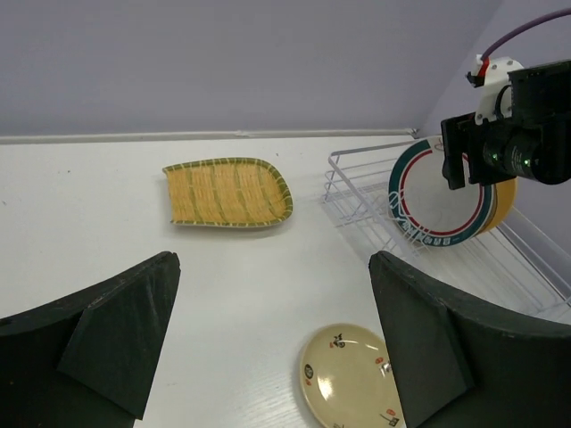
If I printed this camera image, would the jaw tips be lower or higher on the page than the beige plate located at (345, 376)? higher
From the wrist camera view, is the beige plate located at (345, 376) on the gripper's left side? no
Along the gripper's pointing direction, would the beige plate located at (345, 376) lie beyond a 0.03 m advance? yes
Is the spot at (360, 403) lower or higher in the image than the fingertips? lower
